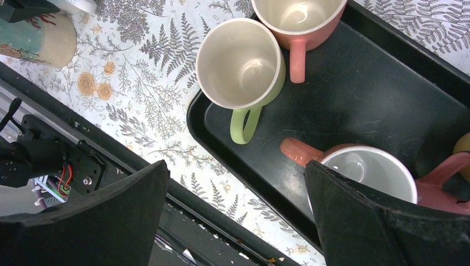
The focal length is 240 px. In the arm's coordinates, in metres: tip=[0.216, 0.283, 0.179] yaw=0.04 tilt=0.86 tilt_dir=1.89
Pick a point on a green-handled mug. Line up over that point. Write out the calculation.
Green-handled mug: at (240, 65)
Where the gripper would land: (278, 141)
Gap right in the image ≈ -0.045 m
Gap up in the image ≈ 0.099 m
Image right, in the arm's axes = (cos(yaw), sin(yaw)) = (cos(0.04), sin(0.04)) = (0.999, 0.040)
Image up, in the arm's axes = (-sin(yaw), cos(yaw)) = (-0.040, 0.999)
Move = gap right × image right + gap up × image up = -0.045 × (0.999, 0.040) + 0.099 × (-0.040, 0.999) = (-0.049, 0.097) m
New position = tip + move = (0.216, 0.283) + (-0.049, 0.097) = (0.167, 0.380) m
Length of the move = √((-0.049)² + 0.097²) = 0.109 m
Lined up before the move (within 0.02 m)? 0.109 ≥ 0.02, so no
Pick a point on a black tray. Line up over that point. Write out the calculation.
Black tray: at (379, 98)
Where the gripper would land: (278, 141)
Gap right in the image ≈ 0.117 m
Gap up in the image ≈ 0.053 m
Image right, in the arm's axes = (cos(yaw), sin(yaw)) = (cos(0.04), sin(0.04)) = (0.999, 0.040)
Image up, in the arm's axes = (-sin(yaw), cos(yaw)) = (-0.040, 0.999)
Move = gap right × image right + gap up × image up = 0.117 × (0.999, 0.040) + 0.053 × (-0.040, 0.999) = (0.115, 0.058) m
New position = tip + move = (0.216, 0.283) + (0.115, 0.058) = (0.331, 0.341) m
Length of the move = √(0.115² + 0.058²) = 0.129 m
Lined up before the move (within 0.02 m)? 0.129 ≥ 0.02, so no
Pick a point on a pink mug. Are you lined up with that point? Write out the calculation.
Pink mug: at (301, 20)
Where the gripper would land: (278, 141)
Gap right in the image ≈ 0.029 m
Gap up in the image ≈ 0.149 m
Image right, in the arm's axes = (cos(yaw), sin(yaw)) = (cos(0.04), sin(0.04)) = (0.999, 0.040)
Image up, in the arm's axes = (-sin(yaw), cos(yaw)) = (-0.040, 0.999)
Move = gap right × image right + gap up × image up = 0.029 × (0.999, 0.040) + 0.149 × (-0.040, 0.999) = (0.023, 0.150) m
New position = tip + move = (0.216, 0.283) + (0.023, 0.150) = (0.239, 0.433) m
Length of the move = √(0.023² + 0.150²) = 0.152 m
Lined up (within 0.02 m)? 0.152 ≥ 0.02, so no
